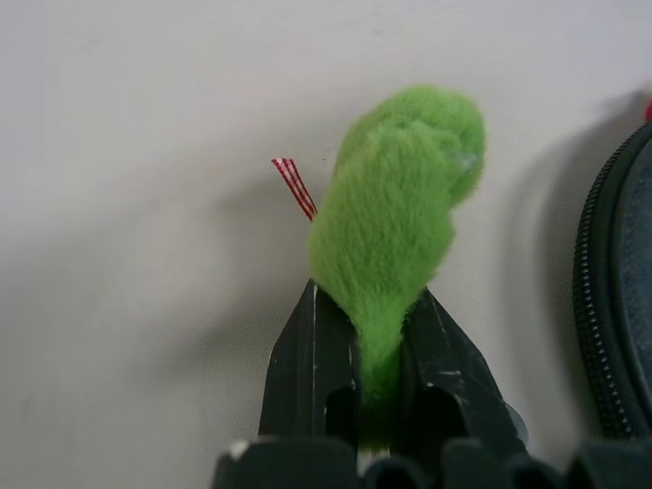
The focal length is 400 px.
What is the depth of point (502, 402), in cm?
6.0
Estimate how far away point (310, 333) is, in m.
0.066
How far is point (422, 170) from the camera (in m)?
0.064
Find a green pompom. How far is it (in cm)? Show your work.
Position in the image: (411, 157)
Edge pixels: (311, 235), (432, 276)
Span in the image = sqrt((432 - 311)**2 + (276 - 235)**2) = 128 px
True span ~ 2.2 cm
Distance = focal length * true span / span in the image = 400 * 2.2 / 128 = 6.9 cm
